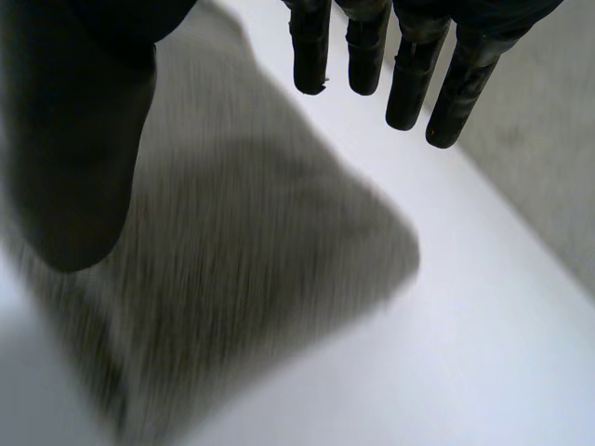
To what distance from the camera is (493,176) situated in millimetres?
619

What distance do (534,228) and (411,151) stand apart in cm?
28.6

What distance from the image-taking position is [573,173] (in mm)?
549

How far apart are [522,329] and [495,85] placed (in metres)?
0.425

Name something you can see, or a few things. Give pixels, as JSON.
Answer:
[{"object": "towel", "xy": [241, 270]}]

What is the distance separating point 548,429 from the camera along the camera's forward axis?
0.264 m

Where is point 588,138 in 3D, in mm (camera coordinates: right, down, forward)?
(430, -119, 530)

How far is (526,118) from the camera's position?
0.571m

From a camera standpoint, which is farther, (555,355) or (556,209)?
(556,209)

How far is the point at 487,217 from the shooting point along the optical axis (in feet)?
1.618

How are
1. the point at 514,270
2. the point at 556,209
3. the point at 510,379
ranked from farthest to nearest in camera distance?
1. the point at 556,209
2. the point at 514,270
3. the point at 510,379

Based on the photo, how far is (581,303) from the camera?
0.509 m

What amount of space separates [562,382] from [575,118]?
0.404 m

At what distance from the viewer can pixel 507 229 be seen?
0.513 m

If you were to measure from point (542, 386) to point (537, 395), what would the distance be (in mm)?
16

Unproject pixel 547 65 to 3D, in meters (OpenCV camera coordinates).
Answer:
(0.378, -0.231, 0.542)

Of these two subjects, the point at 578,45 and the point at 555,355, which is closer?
the point at 555,355

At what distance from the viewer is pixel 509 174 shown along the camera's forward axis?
0.602 metres
